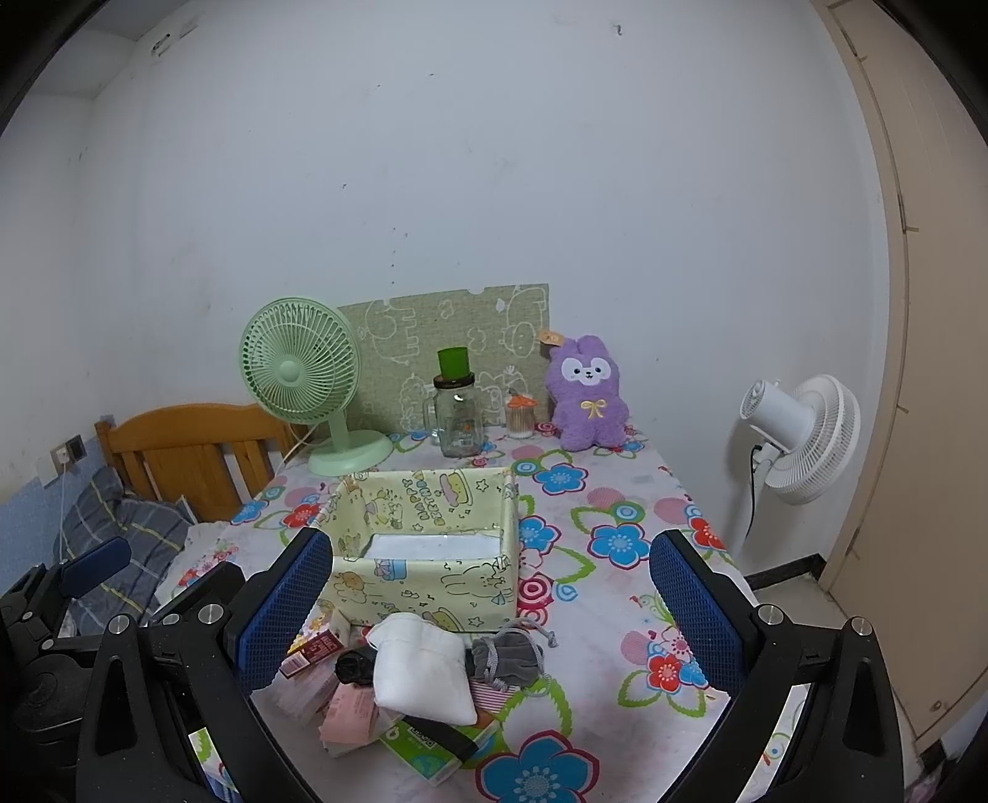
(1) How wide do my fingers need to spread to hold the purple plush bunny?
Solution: 11.7 cm
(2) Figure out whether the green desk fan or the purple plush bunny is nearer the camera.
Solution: The green desk fan
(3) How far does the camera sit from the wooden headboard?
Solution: 79.5 cm
